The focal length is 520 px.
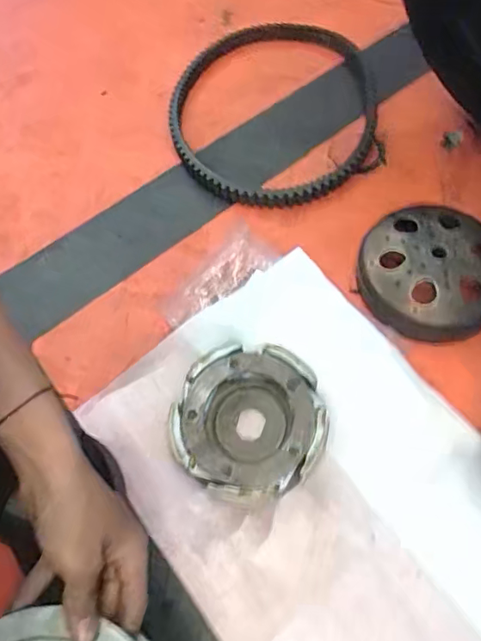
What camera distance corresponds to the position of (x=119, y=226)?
0.651 m

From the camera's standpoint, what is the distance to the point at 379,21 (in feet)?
2.786

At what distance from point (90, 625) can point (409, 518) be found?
26.1 cm

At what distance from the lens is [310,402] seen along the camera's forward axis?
0.490 metres

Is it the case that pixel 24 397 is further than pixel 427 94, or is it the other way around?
pixel 427 94

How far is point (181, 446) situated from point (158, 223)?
286mm

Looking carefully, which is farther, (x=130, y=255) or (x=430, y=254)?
(x=130, y=255)

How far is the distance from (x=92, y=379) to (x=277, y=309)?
0.674 feet

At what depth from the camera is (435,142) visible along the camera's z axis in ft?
2.214

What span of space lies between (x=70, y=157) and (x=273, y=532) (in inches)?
22.37

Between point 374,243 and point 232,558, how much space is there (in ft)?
1.076

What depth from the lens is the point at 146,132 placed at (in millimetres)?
739

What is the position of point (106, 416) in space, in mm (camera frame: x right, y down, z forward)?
(-130, 91, 527)

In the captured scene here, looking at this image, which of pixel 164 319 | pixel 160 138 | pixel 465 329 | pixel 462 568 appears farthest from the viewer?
pixel 160 138

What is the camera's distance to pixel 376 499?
0.471 meters

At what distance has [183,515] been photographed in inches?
19.18

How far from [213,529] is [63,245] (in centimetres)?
37.3

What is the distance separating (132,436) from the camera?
519 mm

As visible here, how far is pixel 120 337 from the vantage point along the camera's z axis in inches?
22.65

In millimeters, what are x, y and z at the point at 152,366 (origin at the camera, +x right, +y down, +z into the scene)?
(-89, 45, 547)

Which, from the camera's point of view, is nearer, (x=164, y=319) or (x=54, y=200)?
(x=164, y=319)

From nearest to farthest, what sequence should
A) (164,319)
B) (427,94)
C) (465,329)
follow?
(465,329) → (164,319) → (427,94)

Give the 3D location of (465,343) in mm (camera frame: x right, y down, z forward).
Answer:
(228, 22, 523)
